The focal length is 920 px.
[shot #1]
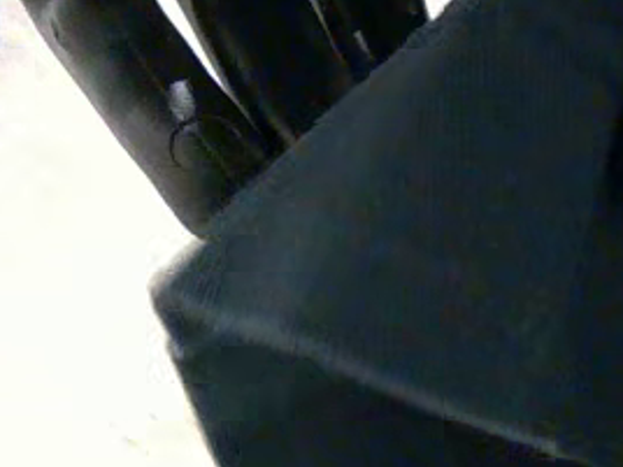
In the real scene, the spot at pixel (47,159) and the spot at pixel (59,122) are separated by 1.5 in, point to point.
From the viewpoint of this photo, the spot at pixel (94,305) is 29.5 in away.
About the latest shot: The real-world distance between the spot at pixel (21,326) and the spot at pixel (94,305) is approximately 2.7 in.
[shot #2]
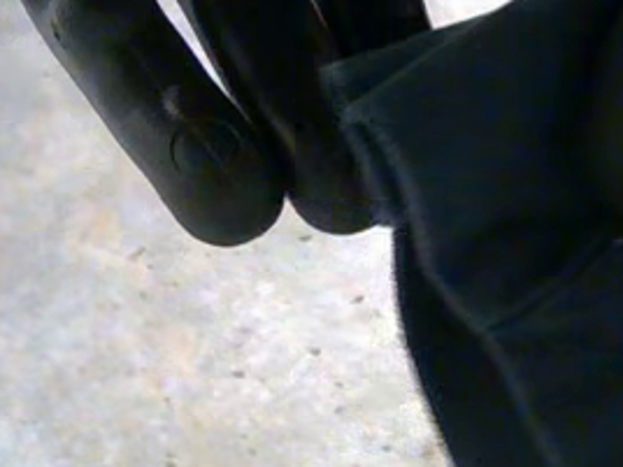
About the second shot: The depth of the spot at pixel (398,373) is 26.3 in.
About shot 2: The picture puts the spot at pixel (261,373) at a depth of 27.8 in.
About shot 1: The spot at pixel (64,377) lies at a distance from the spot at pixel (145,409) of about 3.3 in.
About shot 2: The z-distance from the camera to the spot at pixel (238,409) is 27.4 in.
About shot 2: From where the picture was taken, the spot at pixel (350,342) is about 27.4 in away.
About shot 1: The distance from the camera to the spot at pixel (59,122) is 34.2 in.
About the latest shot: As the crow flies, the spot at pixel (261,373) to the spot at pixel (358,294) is 3.8 in.
